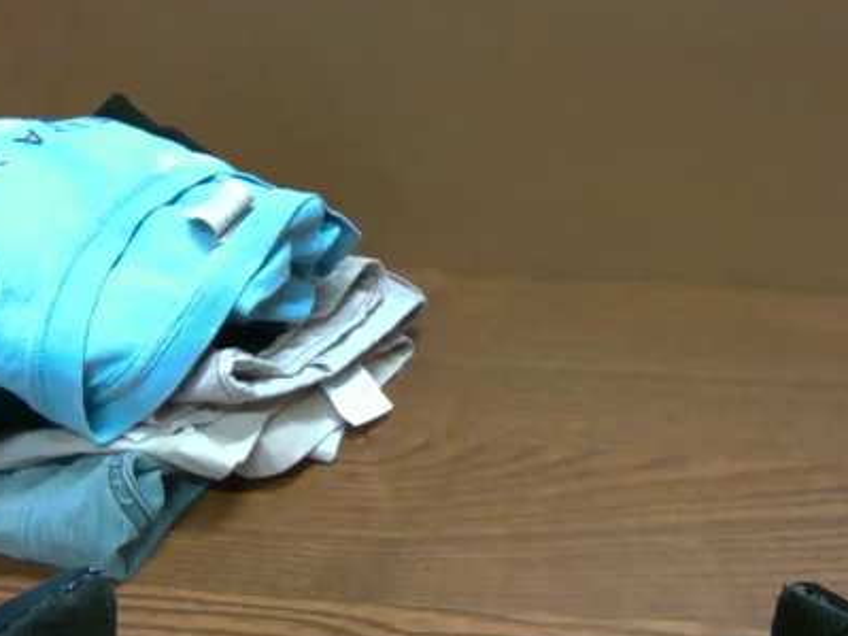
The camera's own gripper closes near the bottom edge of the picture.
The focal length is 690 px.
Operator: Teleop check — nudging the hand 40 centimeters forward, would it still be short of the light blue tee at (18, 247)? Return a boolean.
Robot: false
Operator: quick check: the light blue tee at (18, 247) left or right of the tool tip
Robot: left
